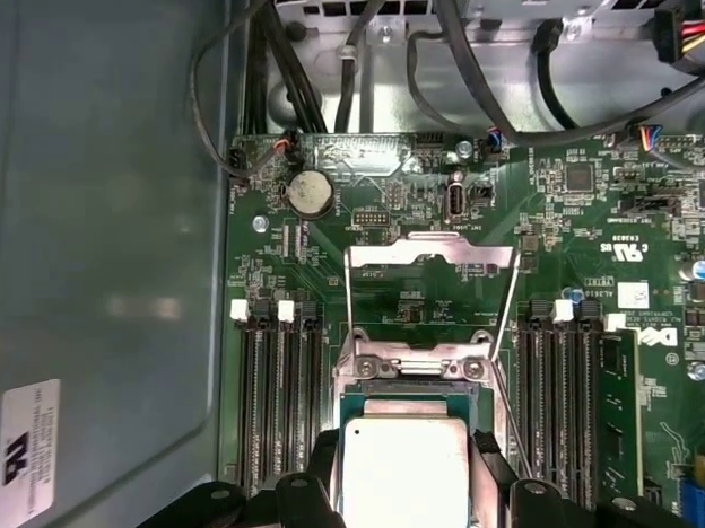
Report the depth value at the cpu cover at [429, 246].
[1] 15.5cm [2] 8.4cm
1
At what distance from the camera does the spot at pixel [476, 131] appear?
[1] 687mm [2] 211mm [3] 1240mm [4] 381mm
2
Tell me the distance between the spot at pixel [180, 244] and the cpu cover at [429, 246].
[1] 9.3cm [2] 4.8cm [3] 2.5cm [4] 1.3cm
1
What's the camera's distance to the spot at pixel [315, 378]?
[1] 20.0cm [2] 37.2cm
1
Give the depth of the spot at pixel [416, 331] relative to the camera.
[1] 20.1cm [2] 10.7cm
1
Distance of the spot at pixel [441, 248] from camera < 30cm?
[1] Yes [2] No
1
